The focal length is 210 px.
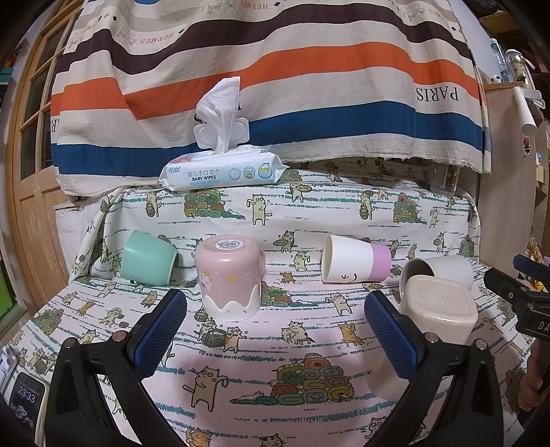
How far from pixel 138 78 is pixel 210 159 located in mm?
258

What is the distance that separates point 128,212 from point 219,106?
0.863 ft

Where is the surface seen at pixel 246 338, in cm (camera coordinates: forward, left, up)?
(22.2, 3.1, -12.6)

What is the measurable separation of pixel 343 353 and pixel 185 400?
0.169 metres

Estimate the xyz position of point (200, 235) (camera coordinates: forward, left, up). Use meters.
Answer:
(0.370, 0.134, -0.011)

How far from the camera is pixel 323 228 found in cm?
36.9

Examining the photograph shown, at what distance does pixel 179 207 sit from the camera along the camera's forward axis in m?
0.353

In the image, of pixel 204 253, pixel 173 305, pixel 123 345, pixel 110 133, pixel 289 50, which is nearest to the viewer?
pixel 123 345

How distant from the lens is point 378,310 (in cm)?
9.2

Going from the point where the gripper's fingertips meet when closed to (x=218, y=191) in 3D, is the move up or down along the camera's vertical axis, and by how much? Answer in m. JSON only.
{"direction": "up", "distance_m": 0.101}

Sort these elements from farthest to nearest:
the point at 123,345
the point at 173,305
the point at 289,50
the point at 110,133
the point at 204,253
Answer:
the point at 289,50, the point at 110,133, the point at 204,253, the point at 173,305, the point at 123,345

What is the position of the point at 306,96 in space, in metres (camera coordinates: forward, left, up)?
(0.354, -0.063, 0.264)

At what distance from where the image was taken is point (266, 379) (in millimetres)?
166

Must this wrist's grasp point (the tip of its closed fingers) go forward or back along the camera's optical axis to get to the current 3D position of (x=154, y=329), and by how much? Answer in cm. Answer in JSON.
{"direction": "back", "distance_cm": 5.7}

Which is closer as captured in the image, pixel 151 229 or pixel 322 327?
pixel 322 327

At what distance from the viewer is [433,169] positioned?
0.392 metres

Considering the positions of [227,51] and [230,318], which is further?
[227,51]

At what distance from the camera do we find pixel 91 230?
0.965ft

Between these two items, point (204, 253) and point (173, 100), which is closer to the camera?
point (204, 253)

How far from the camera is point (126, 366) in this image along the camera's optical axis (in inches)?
1.87

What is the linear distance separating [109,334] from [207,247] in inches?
7.41

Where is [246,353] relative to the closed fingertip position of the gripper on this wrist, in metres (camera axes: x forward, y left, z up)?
(0.069, 0.029, -0.099)

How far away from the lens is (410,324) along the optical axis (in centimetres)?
7.2

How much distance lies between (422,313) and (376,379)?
84 millimetres

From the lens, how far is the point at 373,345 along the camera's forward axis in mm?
199

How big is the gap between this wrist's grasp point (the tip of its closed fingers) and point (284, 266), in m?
0.256

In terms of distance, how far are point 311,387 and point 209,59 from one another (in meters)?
0.526
